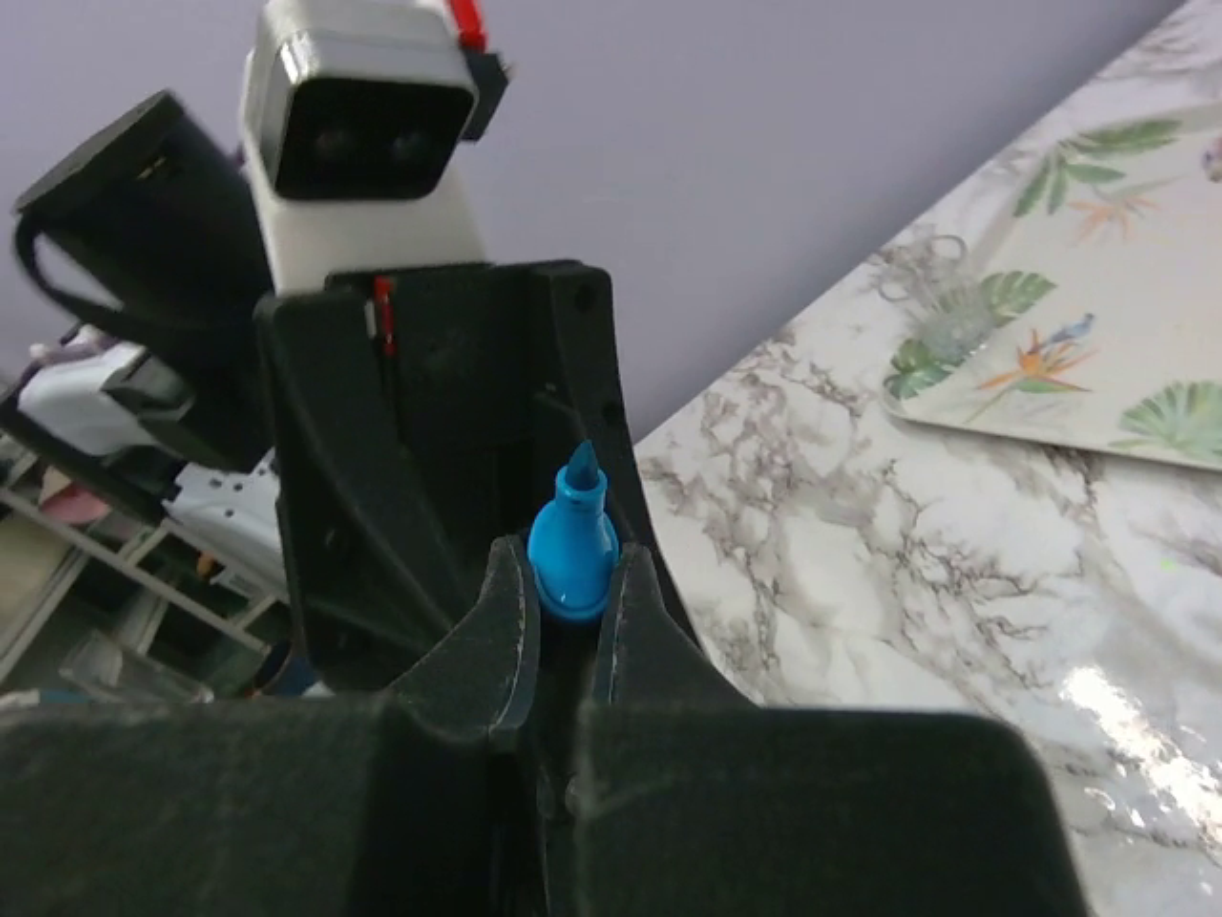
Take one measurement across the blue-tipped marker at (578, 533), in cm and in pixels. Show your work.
Actual span ≈ 1.4 cm
Edges: (527, 543), (611, 527)
Span in pixels = √((611 − 527)² + (543 − 527)²) = 86 px
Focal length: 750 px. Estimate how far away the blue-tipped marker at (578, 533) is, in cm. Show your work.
Distance = focal length × actual span ÷ span in pixels = 750 × 1.4 ÷ 86 = 12.2 cm
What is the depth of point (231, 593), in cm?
244.4
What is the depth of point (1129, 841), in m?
0.313
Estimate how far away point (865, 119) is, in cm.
69.2
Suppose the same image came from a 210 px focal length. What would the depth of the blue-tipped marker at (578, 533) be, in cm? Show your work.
Distance = focal length × actual span ÷ span in pixels = 210 × 1.4 ÷ 86 = 3.4 cm
